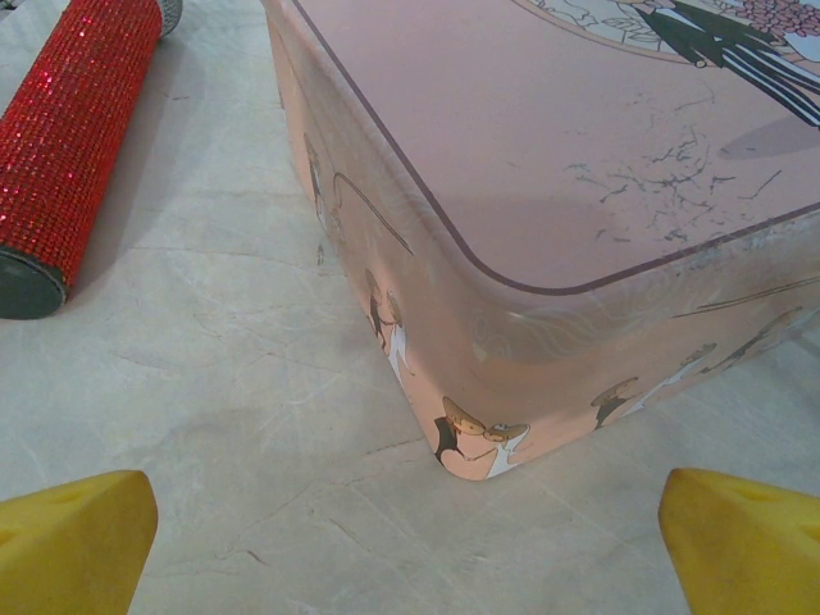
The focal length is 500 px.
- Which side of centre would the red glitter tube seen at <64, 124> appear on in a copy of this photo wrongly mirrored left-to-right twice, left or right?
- Left.
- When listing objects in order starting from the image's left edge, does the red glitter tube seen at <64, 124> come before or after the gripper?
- Before.
